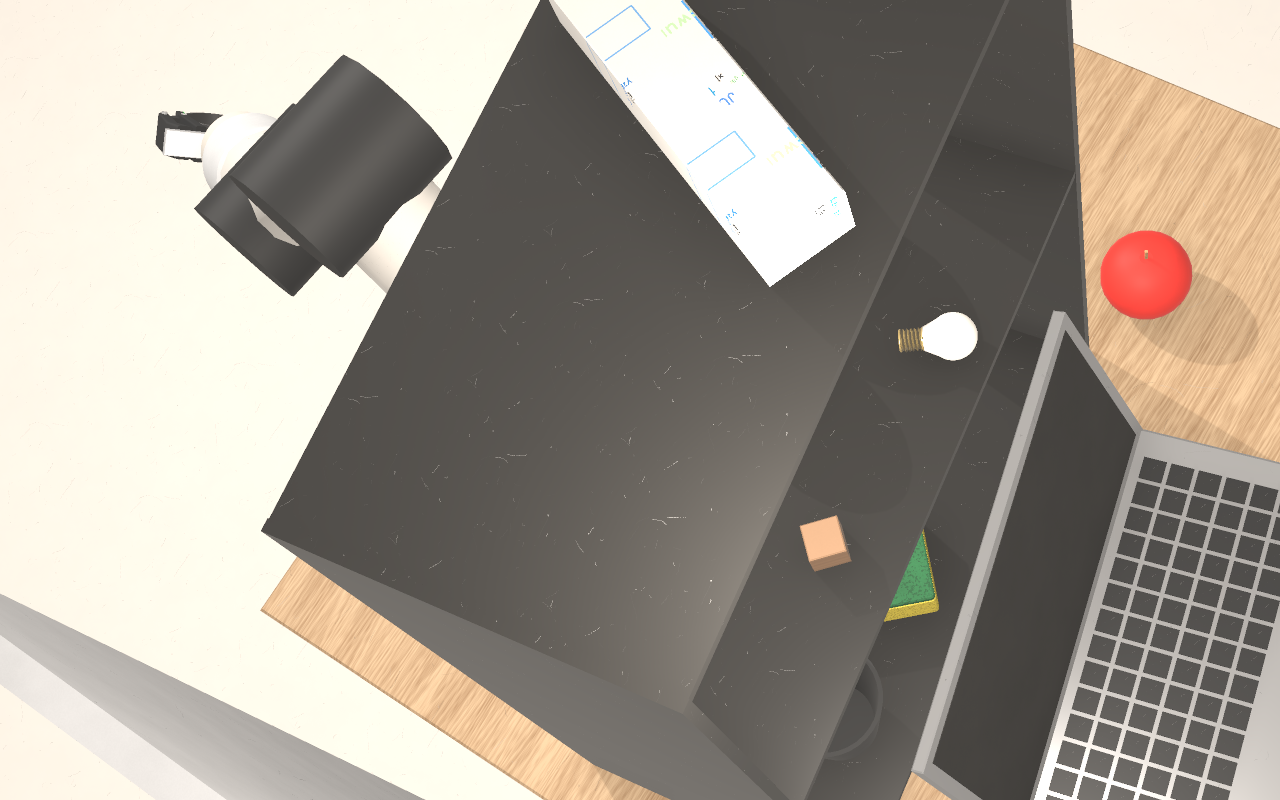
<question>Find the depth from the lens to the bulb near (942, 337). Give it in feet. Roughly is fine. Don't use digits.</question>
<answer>Four feet.</answer>
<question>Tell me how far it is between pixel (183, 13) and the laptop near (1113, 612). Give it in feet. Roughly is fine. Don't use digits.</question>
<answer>Seven feet.</answer>
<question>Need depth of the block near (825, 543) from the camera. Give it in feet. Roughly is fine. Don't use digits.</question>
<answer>Three feet.</answer>
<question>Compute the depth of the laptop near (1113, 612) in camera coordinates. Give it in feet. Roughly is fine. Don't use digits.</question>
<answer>Four feet.</answer>
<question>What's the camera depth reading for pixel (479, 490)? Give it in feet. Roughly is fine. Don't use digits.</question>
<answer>Three feet.</answer>
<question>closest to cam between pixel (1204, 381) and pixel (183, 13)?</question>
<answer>Pixel (1204, 381).</answer>
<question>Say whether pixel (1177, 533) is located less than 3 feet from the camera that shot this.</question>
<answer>No.</answer>
